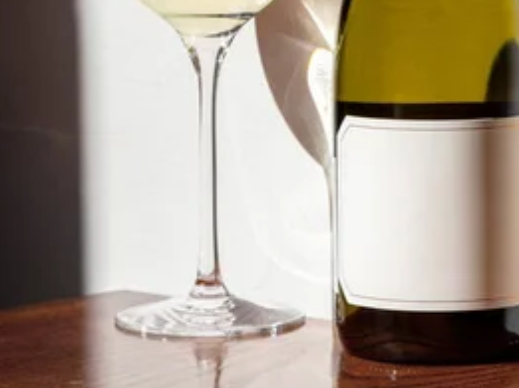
From the lens, the glass stem is about 121.1 cm away.
Relative to the camera, the glass foot sits at a depth of 119.0 cm.
Looking at point (384, 279) and point (249, 102), what sits nearer the lens is point (384, 279).
From the viewpoint of this photo, the wine bottle @ (436, 66) is 114.0 cm away.
The estimated depth of point (412, 76) from the camera is 114.6 cm.
The estimated depth of point (350, 249) from the camera is 112.2 cm.
